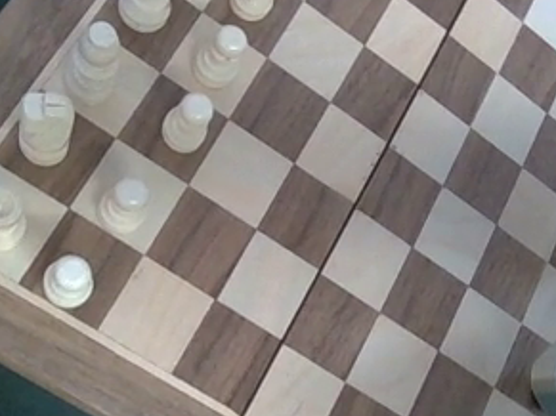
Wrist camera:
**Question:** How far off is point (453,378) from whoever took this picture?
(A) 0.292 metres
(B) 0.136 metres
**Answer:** (A)

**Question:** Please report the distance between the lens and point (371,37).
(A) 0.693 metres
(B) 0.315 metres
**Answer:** (B)

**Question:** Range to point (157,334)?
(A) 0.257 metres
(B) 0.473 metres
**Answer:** (A)

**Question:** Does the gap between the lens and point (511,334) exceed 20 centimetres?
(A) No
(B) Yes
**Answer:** (B)

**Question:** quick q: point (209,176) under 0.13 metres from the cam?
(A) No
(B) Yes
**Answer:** (A)

